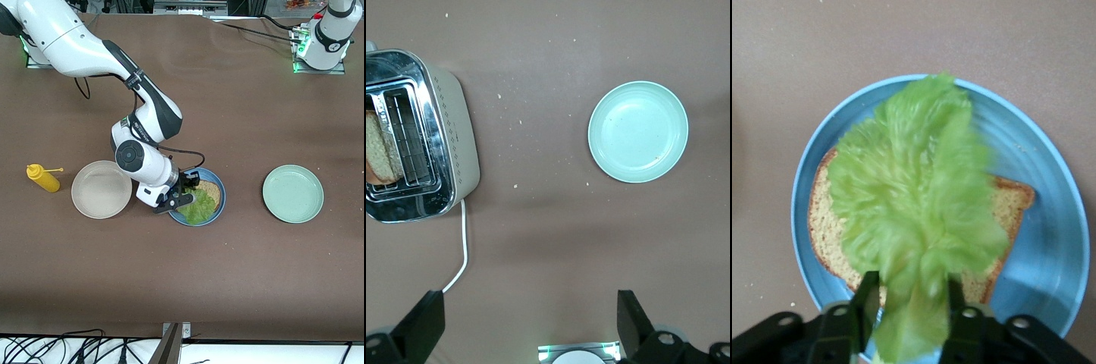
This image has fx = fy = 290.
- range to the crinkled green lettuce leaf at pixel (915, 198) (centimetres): 16
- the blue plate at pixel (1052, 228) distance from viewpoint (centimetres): 16
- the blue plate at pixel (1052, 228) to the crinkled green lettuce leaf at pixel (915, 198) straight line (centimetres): 8
